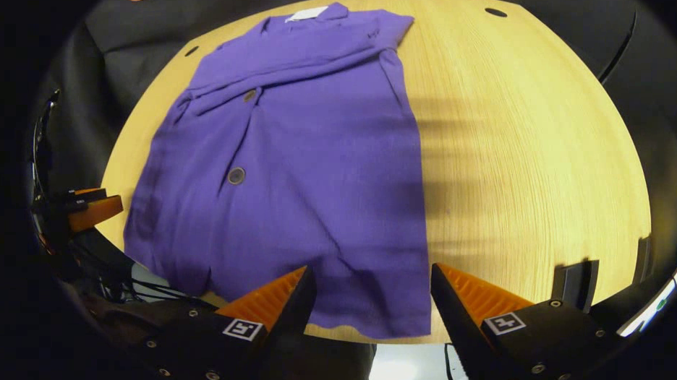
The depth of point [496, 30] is 0.254 m.
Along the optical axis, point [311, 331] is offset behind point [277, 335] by 0.092 m.
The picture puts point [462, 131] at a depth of 0.204 m.
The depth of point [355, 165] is 0.211 m.
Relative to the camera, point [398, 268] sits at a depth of 0.172 m.
